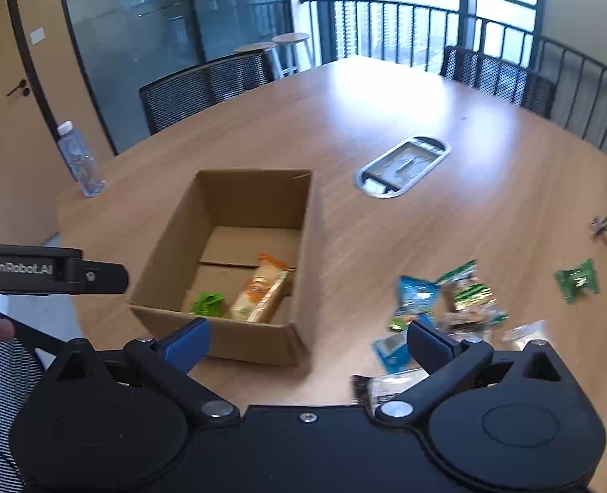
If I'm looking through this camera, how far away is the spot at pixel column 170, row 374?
6.9 centimeters
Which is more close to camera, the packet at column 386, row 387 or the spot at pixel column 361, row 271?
the packet at column 386, row 387
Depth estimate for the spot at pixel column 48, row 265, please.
9.6 centimeters
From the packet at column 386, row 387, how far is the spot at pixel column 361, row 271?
15.2 centimeters
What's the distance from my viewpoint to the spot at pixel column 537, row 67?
103.6 centimeters
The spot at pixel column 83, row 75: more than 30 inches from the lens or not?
yes
